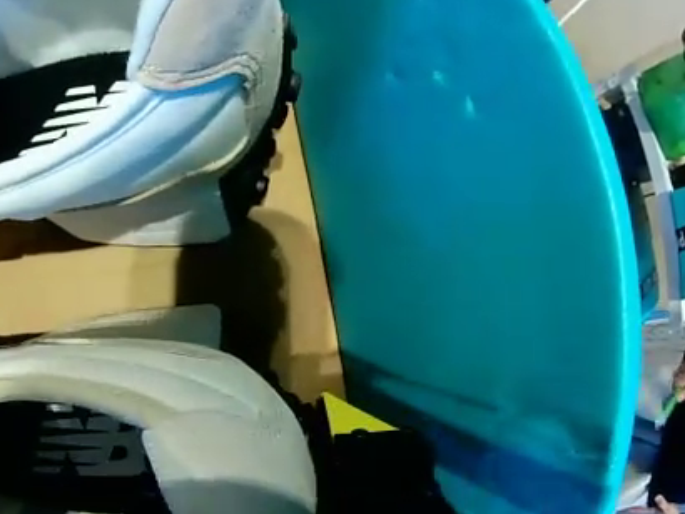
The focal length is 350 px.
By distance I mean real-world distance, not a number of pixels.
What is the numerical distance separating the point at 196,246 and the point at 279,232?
0.04 meters

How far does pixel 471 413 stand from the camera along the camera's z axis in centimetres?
8.8

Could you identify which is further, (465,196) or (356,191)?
(356,191)

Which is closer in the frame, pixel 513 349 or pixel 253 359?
pixel 513 349

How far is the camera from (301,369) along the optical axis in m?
0.16

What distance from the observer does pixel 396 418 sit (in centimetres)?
12.8

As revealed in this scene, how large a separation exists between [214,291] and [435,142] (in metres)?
0.11

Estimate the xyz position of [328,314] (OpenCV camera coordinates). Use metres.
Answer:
(-0.007, 0.028, 0.168)

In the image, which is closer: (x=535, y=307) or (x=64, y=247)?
(x=535, y=307)

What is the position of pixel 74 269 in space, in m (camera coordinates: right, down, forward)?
(-0.118, 0.005, 0.123)

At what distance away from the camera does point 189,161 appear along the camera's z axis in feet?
0.26

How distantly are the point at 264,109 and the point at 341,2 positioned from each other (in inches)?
2.45

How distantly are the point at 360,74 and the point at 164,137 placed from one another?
7.5 cm

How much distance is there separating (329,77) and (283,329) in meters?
0.11

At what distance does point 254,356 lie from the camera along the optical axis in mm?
151

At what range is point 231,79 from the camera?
2.61 inches

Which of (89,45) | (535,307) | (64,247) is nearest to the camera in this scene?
(535,307)

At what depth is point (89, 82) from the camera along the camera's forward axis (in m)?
0.10

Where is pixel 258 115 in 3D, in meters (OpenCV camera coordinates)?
(-0.023, -0.040, 0.091)

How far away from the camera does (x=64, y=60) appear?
0.293ft

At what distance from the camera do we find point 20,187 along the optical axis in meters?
0.05

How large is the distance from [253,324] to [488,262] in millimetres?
109

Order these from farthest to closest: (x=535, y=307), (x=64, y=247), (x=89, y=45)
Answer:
(x=64, y=247) → (x=89, y=45) → (x=535, y=307)
